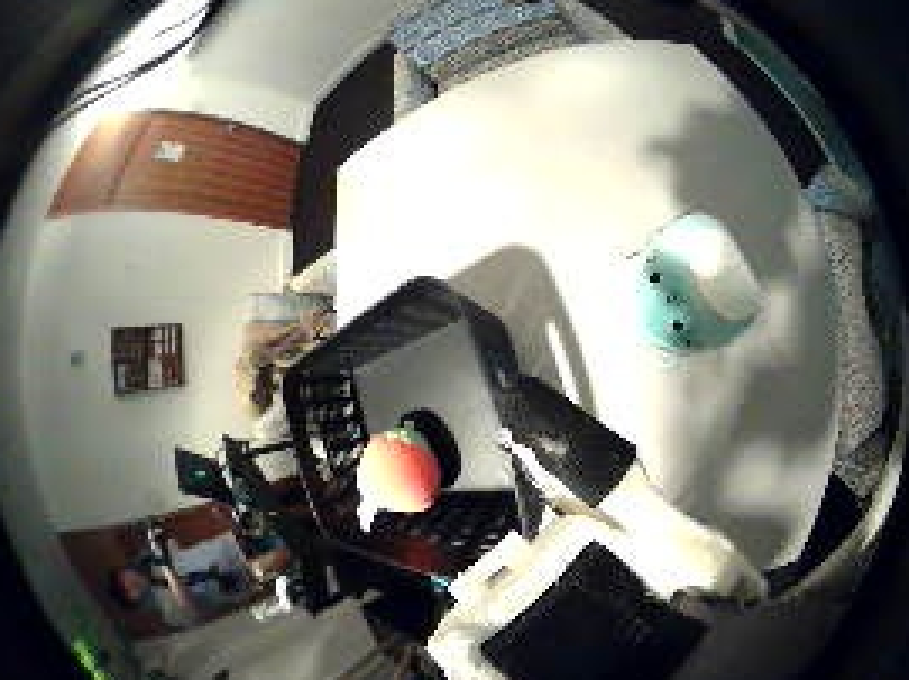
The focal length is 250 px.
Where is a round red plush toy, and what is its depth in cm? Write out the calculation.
Position in the image: (398, 469)
Edge pixels: (383, 435), (405, 510)
Size in pixels = sqrt((405 - 383)^2 + (510 - 435)^2) = 78 px
Real size: about 10.2 cm
Distance = focal length * real size / size in pixels = 250 * 10.2 / 78 = 32.7 cm
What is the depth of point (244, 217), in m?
1.857
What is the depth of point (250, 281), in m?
2.035
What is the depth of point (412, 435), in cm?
34.1
